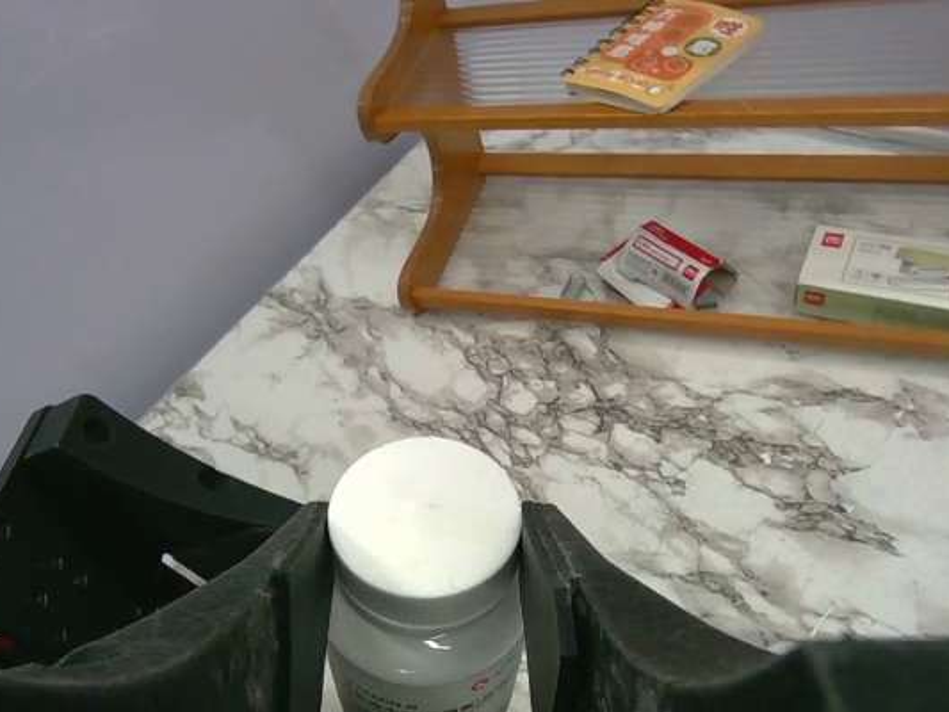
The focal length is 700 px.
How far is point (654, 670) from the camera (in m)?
0.062
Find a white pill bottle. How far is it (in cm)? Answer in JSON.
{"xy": [424, 515], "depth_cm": 13.8}
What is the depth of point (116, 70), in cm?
52.2
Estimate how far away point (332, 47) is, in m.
0.656
